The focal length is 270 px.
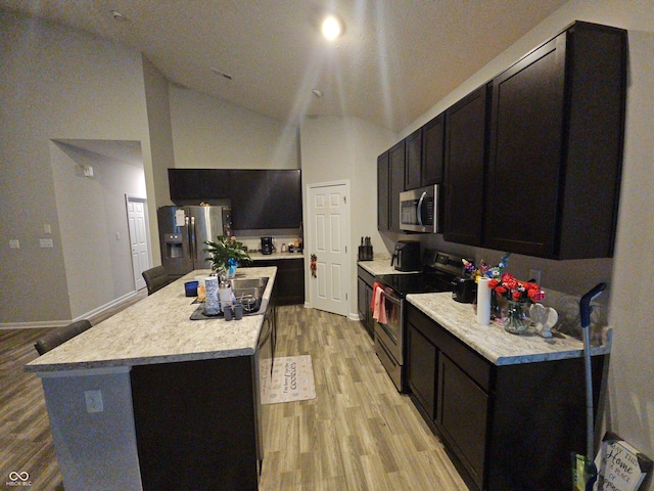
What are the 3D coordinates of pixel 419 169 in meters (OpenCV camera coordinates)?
(0.86, -0.71, 2.56)

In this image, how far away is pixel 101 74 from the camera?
12.1 ft

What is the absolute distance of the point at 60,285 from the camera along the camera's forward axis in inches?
155

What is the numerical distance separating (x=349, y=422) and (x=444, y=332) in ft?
3.34

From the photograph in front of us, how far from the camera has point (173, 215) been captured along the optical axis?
399 centimetres

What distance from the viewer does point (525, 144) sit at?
1.38m

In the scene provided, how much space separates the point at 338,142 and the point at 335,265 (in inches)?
70.9

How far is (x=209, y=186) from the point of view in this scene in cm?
458

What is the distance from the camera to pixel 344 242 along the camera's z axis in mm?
4016

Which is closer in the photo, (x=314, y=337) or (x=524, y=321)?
(x=524, y=321)

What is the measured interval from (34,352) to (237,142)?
3.97m

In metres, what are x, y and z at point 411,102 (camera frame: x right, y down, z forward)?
(0.94, -1.59, 3.06)

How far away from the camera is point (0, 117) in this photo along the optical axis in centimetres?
360

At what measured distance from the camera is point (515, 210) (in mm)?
1464

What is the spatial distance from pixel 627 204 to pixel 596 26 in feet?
2.54

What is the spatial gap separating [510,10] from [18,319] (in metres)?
6.43

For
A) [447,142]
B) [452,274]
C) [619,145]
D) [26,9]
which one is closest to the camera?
[619,145]

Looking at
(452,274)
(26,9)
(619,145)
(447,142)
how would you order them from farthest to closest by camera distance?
(26,9), (452,274), (447,142), (619,145)

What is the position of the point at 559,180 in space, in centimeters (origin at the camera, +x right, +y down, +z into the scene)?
(104, -29, 122)

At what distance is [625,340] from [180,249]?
15.1ft

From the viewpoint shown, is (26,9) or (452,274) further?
(26,9)

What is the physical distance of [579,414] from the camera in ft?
4.41

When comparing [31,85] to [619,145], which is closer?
[619,145]
